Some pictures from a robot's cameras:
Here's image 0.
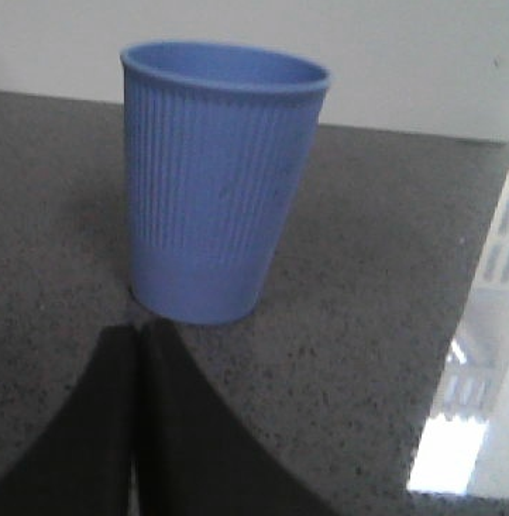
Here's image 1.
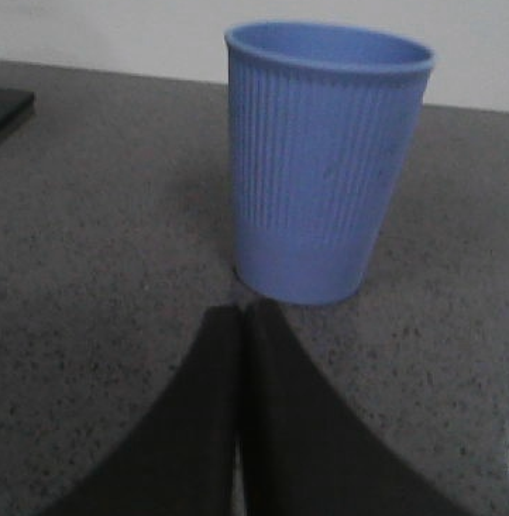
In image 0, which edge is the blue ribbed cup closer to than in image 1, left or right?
left

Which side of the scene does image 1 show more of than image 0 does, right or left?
left

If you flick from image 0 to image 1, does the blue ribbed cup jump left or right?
right

